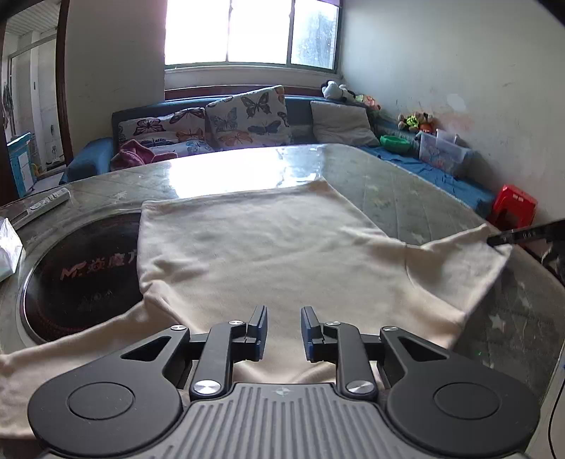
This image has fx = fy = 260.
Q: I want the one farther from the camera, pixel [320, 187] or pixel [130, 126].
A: pixel [130, 126]
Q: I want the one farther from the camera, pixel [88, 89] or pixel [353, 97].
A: pixel [353, 97]
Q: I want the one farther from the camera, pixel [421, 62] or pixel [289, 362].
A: pixel [421, 62]
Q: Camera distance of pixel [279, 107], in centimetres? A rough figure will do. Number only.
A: 180
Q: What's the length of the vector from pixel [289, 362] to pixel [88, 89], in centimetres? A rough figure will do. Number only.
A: 212
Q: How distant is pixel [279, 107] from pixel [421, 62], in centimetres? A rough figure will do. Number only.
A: 147
